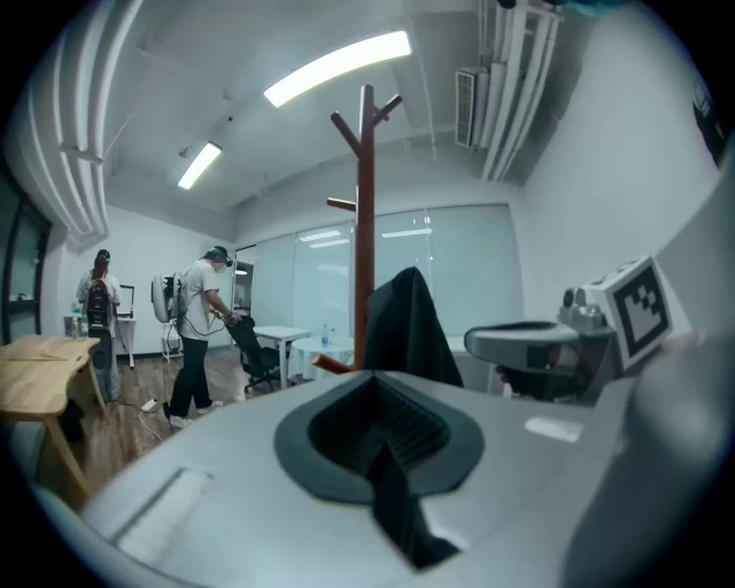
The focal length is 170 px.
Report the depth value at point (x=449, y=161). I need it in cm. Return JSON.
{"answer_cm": 211.6}
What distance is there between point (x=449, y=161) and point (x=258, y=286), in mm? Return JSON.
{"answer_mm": 3997}
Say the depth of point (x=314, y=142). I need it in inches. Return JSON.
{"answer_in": 81.3}
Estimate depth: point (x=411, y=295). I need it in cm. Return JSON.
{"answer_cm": 20.6}
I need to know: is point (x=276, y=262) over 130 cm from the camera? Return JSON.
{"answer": true}
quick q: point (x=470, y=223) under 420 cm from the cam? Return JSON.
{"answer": true}
